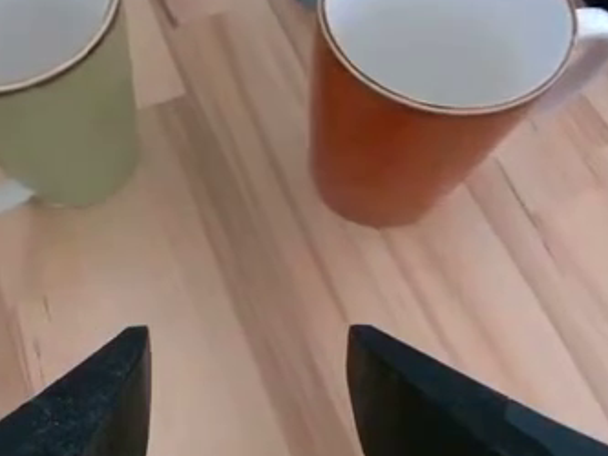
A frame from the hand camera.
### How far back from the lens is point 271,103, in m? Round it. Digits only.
0.36

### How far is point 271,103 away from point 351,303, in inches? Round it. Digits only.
5

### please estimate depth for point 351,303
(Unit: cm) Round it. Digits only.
31

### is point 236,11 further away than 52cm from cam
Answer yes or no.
No.

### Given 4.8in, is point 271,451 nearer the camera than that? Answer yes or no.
No.

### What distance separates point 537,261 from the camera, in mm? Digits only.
330

